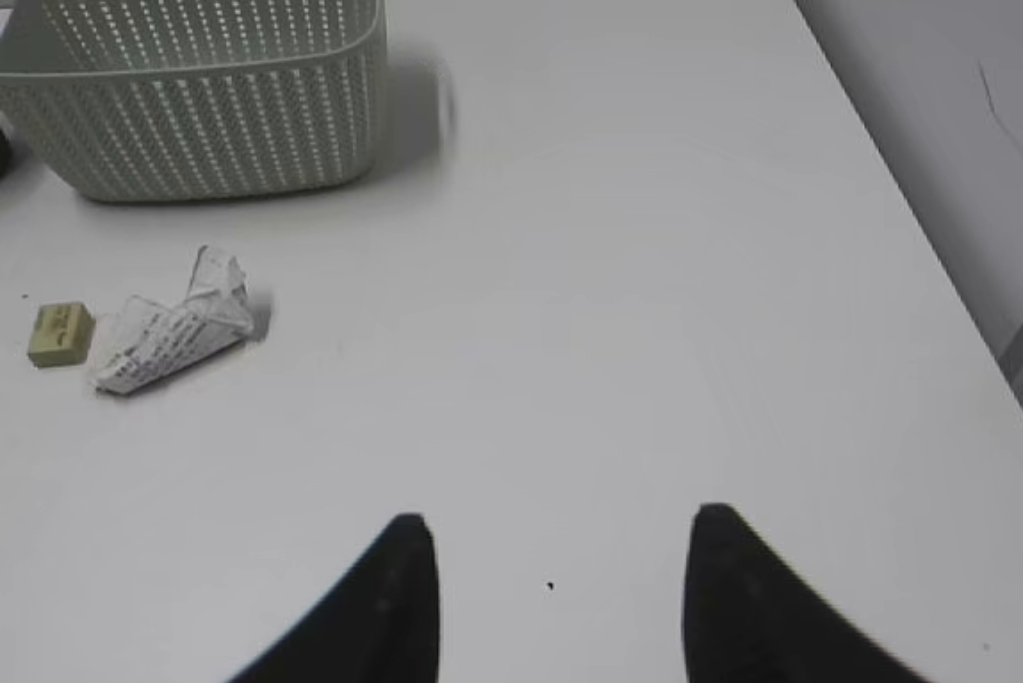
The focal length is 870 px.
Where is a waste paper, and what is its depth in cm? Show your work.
Location: (171, 330)
Edges: (98, 356), (245, 283)
Apparent size = √((245 − 98)² + (356 − 283)²) = 164 px
True size ≈ 7.5 cm
Distance = focal length × true size / apparent size = 870 × 7.5 / 164 = 39.8 cm
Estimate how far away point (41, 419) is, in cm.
40.5
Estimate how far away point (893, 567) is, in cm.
35.9
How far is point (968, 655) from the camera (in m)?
0.338
